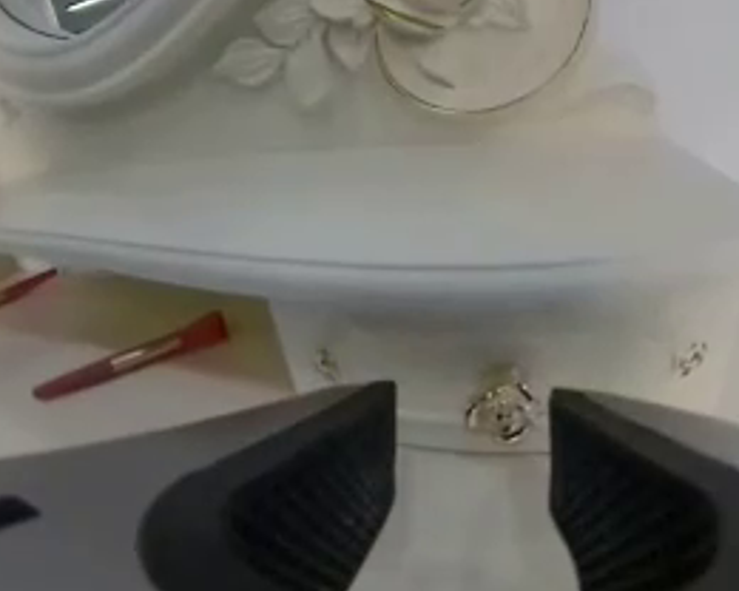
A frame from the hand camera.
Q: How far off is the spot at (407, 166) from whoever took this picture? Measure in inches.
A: 8.0 inches
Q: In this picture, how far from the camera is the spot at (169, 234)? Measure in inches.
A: 6.2 inches
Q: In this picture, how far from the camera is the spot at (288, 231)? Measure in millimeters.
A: 145 millimeters
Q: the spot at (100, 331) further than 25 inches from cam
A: no
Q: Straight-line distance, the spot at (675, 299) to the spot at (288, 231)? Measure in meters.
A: 0.125 meters
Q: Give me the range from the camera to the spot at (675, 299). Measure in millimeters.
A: 108 millimeters
